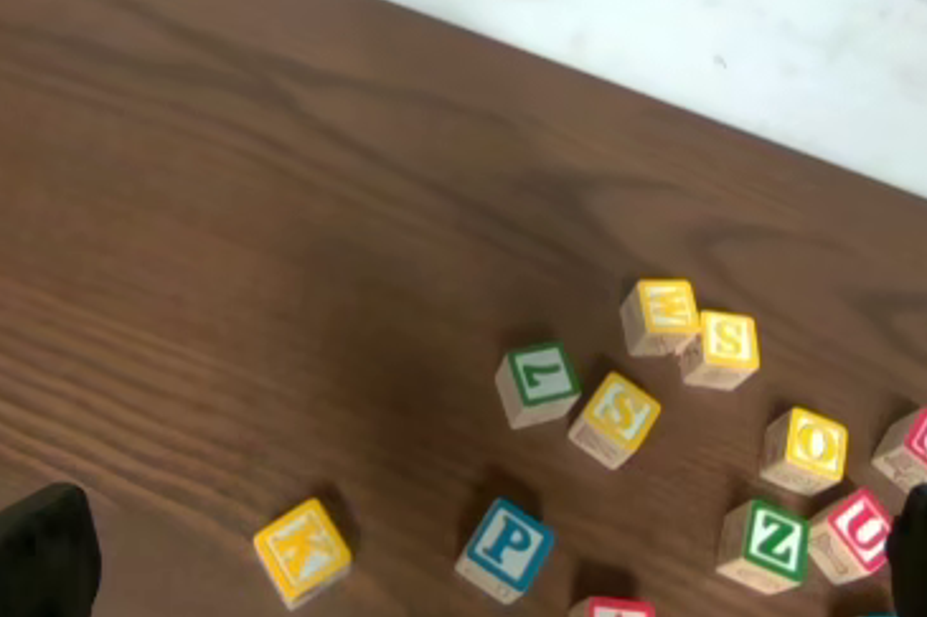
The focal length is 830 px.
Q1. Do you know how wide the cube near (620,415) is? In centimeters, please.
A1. 3.2

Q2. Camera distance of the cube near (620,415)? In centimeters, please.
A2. 39.6

